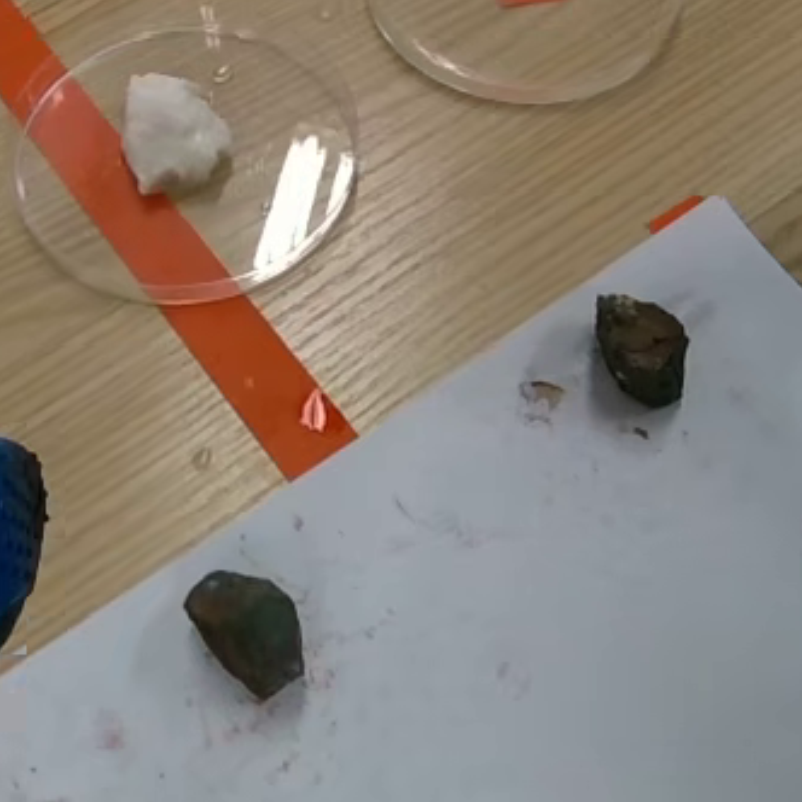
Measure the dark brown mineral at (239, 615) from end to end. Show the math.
Physical size ≈ 2.9 cm
Endpoints: (203, 579), (300, 676)
Size in the image = √((300 − 203)² + (676 − 579)²) = 137 px
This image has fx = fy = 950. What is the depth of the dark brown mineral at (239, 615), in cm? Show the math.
Distance = focal length × physical size ÷ size in the image = 950 × 2.9 ÷ 137 = 20.1 cm
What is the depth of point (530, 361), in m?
0.23
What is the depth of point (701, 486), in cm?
22.0
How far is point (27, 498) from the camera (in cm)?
10.5
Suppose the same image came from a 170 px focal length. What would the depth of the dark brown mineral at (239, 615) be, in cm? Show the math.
Distance = focal length × physical size ÷ size in the image = 170 × 2.9 ÷ 137 = 3.6 cm
